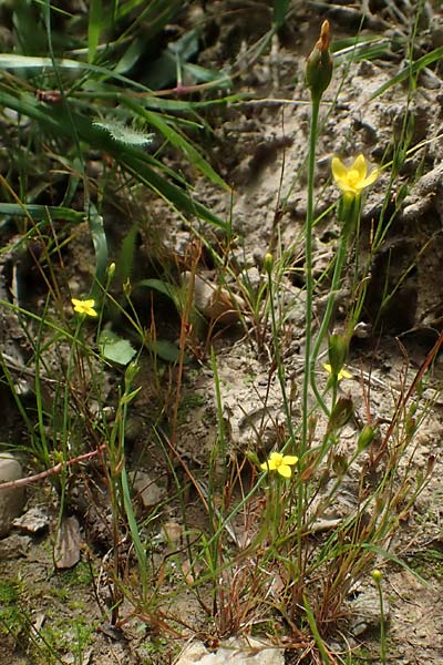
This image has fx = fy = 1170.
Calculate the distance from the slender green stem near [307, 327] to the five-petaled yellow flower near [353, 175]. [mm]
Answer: 19 millimetres
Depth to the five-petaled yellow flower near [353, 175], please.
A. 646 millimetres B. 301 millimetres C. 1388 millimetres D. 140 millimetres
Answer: D
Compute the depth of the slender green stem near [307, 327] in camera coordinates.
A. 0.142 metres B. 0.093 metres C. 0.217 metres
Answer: A
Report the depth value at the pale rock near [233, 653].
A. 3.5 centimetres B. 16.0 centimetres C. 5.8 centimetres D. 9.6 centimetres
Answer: B
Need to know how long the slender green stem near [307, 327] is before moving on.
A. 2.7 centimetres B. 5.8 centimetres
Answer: B
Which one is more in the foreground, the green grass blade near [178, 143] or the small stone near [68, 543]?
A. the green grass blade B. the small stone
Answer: B
